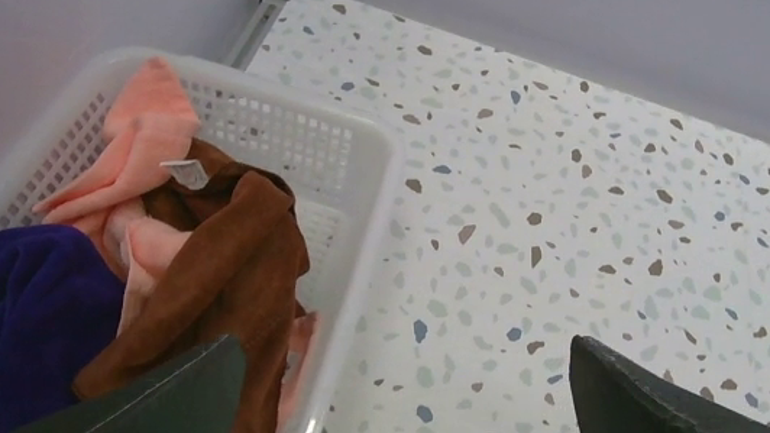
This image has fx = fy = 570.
Current distance from fingertips to the brown towel located at 230,280?
Options: 0.248 metres | 0.123 metres
0.248 metres

Given the gripper's current pointing direction, how far ahead of the fingertips is the purple towel located at 47,313?
Options: 0.067 metres | 0.412 metres | 0.123 metres | 0.225 metres
0.123 metres

Quick one: is the purple towel located at 47,313 leftward of the tool tip?
Options: Yes | No
Yes

